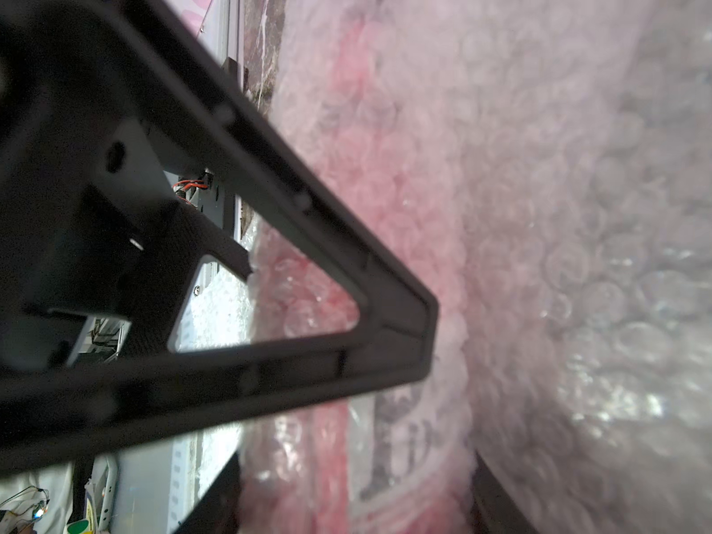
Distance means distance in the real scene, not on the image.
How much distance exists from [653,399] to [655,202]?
0.140 ft

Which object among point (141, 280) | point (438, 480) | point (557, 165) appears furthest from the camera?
point (141, 280)

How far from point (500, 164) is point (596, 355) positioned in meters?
0.06

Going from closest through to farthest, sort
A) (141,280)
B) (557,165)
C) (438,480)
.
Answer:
(438,480) → (557,165) → (141,280)

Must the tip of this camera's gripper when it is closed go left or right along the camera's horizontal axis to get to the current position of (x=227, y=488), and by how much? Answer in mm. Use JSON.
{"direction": "left", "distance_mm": 28}

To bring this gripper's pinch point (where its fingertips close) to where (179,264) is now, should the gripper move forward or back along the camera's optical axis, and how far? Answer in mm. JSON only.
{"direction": "forward", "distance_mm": 20}

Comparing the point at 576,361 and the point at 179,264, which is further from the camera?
the point at 179,264

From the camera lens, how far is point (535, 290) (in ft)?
0.29

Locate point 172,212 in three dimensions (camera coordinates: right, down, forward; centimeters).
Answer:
(-7.2, -2.0, 11.6)

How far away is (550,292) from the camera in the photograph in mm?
85

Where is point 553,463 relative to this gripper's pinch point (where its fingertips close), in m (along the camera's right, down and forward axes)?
(0.053, -0.003, -0.016)

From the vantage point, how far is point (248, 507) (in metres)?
0.06

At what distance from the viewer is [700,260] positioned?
2.61 inches

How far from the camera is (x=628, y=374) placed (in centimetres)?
7.2

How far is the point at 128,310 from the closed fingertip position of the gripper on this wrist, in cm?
9.1

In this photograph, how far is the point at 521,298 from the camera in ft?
0.30

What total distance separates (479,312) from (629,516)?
2.11 inches

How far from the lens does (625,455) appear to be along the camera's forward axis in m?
0.07

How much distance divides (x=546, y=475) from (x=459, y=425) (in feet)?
0.11

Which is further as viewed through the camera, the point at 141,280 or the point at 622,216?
the point at 141,280

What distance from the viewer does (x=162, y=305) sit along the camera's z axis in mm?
112

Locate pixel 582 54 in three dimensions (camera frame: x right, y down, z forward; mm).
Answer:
(66, -58, 88)

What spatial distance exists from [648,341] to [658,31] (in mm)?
72

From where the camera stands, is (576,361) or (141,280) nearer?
(576,361)

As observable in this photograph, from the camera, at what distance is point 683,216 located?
69mm

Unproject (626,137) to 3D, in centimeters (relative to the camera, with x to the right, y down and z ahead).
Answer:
(7.0, -3.1, 7.8)

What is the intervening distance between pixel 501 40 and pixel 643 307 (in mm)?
91
